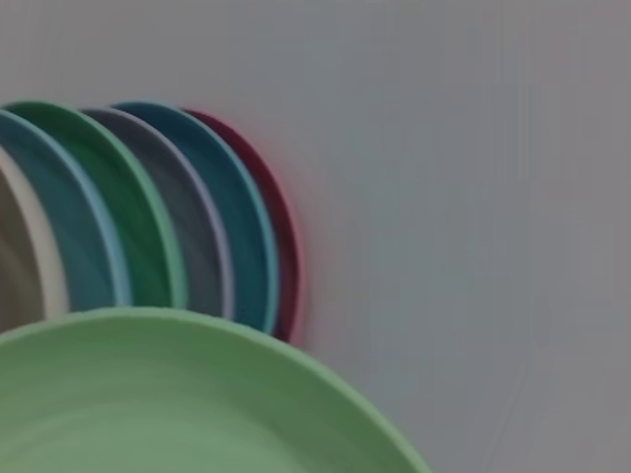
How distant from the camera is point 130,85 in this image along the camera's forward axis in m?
0.563

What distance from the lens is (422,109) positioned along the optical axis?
1.531 ft

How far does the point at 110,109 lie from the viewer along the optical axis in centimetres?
45.4

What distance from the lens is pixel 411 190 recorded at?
0.476m

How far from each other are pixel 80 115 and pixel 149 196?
0.176 ft

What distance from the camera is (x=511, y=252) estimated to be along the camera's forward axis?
1.483 ft

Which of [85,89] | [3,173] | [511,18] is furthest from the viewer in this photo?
[85,89]

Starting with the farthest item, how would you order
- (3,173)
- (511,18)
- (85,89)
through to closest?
(85,89), (511,18), (3,173)

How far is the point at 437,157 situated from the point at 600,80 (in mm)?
86

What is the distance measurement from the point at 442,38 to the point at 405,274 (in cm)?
12.2

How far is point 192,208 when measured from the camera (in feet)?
1.470

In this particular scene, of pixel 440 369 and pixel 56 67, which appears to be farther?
pixel 56 67

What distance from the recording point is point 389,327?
19.44 inches

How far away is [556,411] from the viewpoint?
0.450 meters

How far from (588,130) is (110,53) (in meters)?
0.295

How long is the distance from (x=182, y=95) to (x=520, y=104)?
0.205 meters

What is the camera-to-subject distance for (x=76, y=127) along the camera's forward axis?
0.425 m

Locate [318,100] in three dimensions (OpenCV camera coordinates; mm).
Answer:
(2, -74, 497)

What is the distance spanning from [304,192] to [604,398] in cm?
18.9

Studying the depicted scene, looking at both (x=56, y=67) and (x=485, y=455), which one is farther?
(x=56, y=67)

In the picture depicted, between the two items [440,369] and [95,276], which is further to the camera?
[440,369]

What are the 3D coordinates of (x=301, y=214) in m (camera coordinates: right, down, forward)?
(-0.008, -0.012, 0.513)

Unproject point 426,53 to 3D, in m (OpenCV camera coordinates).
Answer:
(0.056, -0.092, 0.462)
